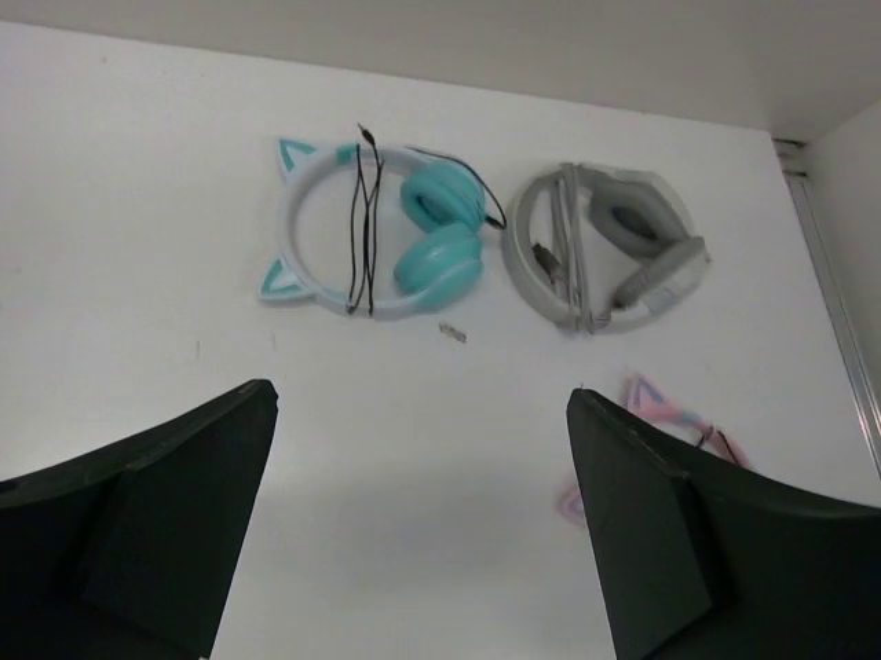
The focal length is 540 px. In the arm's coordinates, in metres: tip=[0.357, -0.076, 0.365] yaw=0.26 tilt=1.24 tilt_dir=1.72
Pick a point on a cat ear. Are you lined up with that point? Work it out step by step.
Cat ear: pixel (282, 285)
Going straight down, the gripper lands at: (304, 482)
Gap right in the image ≈ -0.036 m
Gap up in the image ≈ 0.172 m
Image right, in the arm's axes = (cos(yaw), sin(yaw)) = (cos(0.26), sin(0.26)) = (0.966, 0.257)
Image up, in the arm's axes = (-sin(yaw), cos(yaw)) = (-0.257, 0.966)
Move = gap right × image right + gap up × image up = -0.036 × (0.966, 0.257) + 0.172 × (-0.257, 0.966) = (-0.079, 0.157) m
Goal = tip + move = (0.357, -0.076) + (-0.079, 0.157) = (0.278, 0.081) m
Length of the move = √((-0.079)² + 0.157²) = 0.176 m
Lined up (within 0.02 m)? 0.176 ≥ 0.02, so no
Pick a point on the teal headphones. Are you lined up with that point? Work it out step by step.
Teal headphones: pixel (442, 191)
Going straight down, the gripper lands at: (304, 482)
Gap right in the image ≈ 0.095 m
Gap up in the image ≈ 0.261 m
Image right, in the arm's axes = (cos(yaw), sin(yaw)) = (cos(0.26), sin(0.26)) = (0.966, 0.257)
Image up, in the arm's axes = (-sin(yaw), cos(yaw)) = (-0.257, 0.966)
Move = gap right × image right + gap up × image up = 0.095 × (0.966, 0.257) + 0.261 × (-0.257, 0.966) = (0.025, 0.277) m
Goal = tip + move = (0.357, -0.076) + (0.025, 0.277) = (0.382, 0.201) m
Length of the move = √(0.025² + 0.277²) = 0.278 m
Lined up (within 0.02 m)? 0.278 ≥ 0.02, so no
